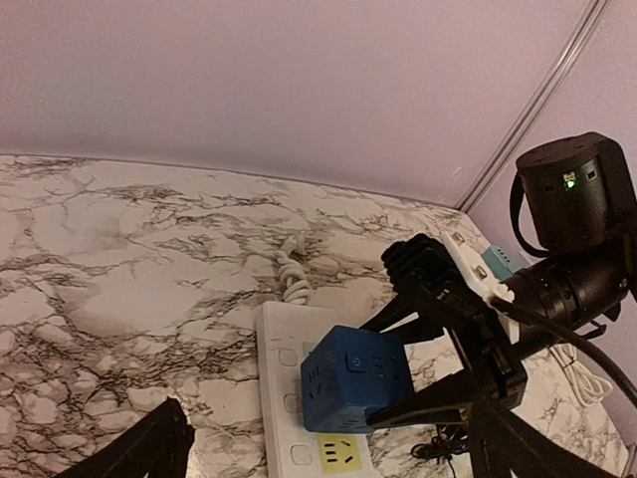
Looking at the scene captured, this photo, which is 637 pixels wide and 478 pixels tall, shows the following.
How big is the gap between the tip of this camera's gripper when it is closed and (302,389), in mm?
157

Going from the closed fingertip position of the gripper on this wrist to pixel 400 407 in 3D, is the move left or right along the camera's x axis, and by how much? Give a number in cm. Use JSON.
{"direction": "right", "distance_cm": 4.5}

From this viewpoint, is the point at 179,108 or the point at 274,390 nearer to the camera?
the point at 274,390

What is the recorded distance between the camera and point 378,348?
0.225 meters

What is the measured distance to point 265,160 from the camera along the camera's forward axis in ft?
1.761

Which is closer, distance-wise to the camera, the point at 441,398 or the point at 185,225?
the point at 441,398

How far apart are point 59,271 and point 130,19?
30.7 centimetres

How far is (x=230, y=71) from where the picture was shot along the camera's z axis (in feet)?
1.339

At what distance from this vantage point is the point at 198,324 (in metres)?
0.289

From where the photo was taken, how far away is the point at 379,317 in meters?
0.232

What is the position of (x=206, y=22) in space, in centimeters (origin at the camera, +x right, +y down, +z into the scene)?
(-15.1, -28.4, 34.6)

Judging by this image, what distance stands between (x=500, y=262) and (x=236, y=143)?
0.542m

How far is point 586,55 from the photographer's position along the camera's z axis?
529mm

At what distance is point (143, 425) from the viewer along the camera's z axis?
0.073m

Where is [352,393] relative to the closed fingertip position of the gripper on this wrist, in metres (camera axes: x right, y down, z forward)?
(0.016, 0.036, 0.096)

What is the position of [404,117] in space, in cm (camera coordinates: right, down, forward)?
(14.6, -23.4, 57.3)

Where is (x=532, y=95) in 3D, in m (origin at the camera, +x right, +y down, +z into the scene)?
(0.495, -0.357, 0.640)

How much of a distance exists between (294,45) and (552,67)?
61.9 cm

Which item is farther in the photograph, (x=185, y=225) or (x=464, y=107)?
(x=464, y=107)

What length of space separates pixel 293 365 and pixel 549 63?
825 millimetres

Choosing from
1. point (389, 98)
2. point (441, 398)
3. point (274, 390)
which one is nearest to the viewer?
point (441, 398)

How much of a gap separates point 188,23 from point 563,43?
78.4 cm

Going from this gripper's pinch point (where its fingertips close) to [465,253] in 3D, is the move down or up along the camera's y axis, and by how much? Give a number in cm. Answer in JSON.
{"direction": "up", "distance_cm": 4.9}

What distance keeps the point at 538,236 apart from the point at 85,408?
343mm

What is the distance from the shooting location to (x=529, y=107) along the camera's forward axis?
0.657 metres

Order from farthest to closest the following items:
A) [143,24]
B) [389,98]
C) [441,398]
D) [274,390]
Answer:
[389,98]
[143,24]
[274,390]
[441,398]

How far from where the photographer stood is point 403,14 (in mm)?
426
